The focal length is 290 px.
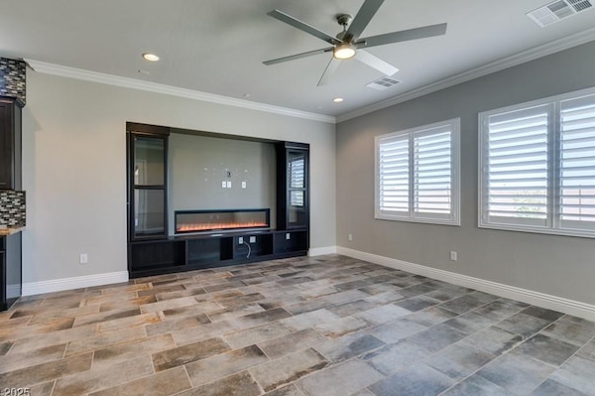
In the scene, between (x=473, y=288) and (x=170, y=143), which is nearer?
(x=473, y=288)

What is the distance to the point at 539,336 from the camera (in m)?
2.77

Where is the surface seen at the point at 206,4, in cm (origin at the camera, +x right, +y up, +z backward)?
(-83, 176, -257)

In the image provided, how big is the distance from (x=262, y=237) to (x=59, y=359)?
3.84 meters

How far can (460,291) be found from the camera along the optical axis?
13.2 feet

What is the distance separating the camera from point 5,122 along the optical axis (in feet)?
11.0

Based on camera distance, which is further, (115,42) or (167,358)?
(115,42)

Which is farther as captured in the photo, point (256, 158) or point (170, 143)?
point (256, 158)

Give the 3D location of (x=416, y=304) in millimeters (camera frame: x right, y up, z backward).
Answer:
(1436, -1275, -3520)

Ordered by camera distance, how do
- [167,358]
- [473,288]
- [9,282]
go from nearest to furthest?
[167,358] < [9,282] < [473,288]

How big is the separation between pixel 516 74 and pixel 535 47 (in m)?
0.35

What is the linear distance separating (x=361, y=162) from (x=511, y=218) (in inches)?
109

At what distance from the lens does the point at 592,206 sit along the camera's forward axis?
3.10 meters

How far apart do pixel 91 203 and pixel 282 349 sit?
3.47 m

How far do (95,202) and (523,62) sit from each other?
5996 mm

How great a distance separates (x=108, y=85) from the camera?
4.16 metres

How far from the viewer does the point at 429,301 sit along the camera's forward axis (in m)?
3.62

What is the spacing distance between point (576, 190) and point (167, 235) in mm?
5456

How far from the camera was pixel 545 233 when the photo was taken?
11.3 feet

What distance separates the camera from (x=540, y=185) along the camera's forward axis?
346cm

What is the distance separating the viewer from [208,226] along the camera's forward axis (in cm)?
544

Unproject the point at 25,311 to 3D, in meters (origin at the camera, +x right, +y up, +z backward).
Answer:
(-3.04, -1.26, -3.17)

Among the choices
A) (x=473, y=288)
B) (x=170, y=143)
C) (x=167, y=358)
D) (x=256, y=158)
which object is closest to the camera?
(x=167, y=358)
